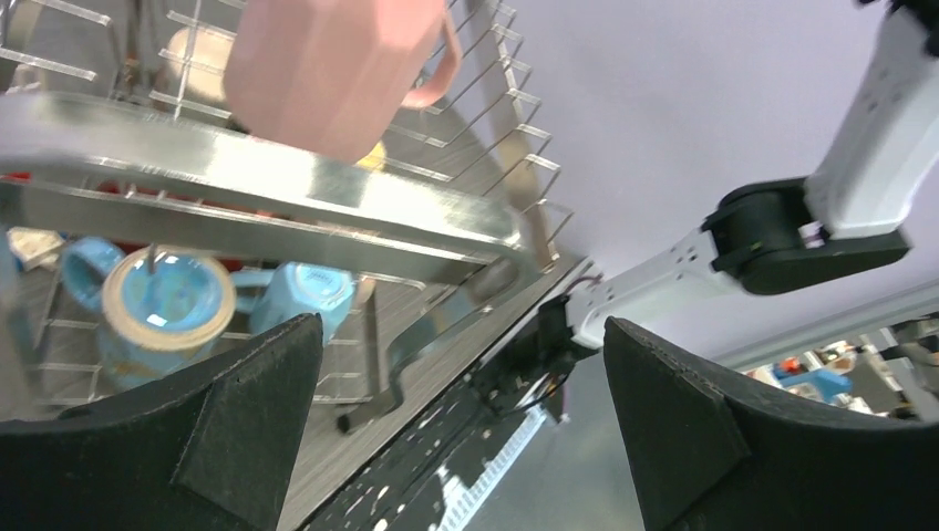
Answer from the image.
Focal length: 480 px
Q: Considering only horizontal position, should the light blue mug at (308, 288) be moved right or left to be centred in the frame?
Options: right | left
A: right
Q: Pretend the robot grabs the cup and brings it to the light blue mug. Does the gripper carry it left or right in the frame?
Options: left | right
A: right
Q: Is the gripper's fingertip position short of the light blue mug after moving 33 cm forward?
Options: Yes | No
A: No
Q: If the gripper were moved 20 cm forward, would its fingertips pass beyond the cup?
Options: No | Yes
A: Yes
